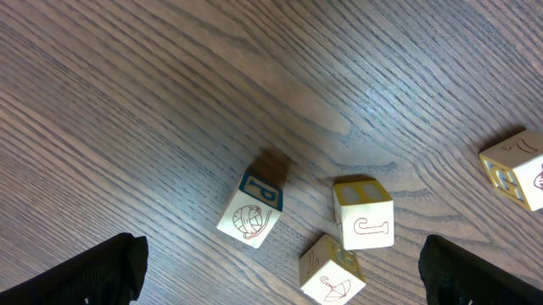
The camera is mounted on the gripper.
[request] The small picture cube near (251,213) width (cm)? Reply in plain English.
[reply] Around 2.9 centimetres across.
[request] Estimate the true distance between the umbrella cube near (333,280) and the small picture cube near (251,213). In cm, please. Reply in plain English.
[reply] Best guess: 6.9 centimetres.
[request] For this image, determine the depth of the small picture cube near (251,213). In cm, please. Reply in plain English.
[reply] Around 16.2 centimetres.
